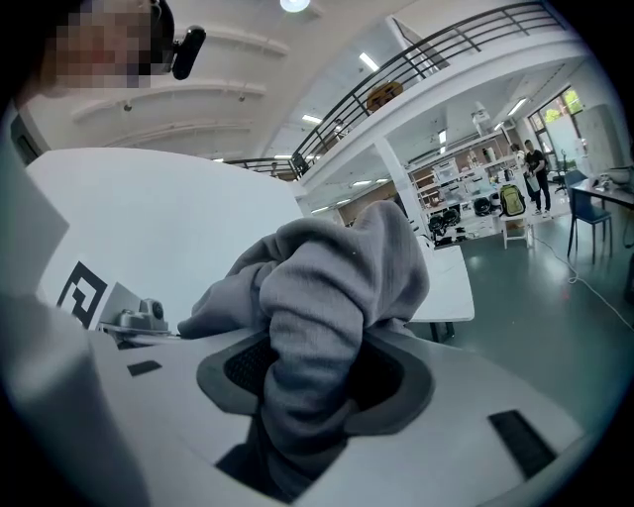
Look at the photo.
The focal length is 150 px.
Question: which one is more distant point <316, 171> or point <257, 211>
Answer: Point <316, 171>.

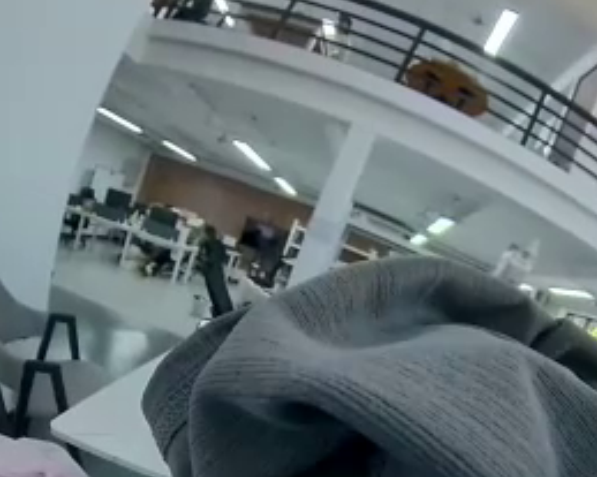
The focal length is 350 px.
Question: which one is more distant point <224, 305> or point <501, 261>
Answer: Point <501, 261>.

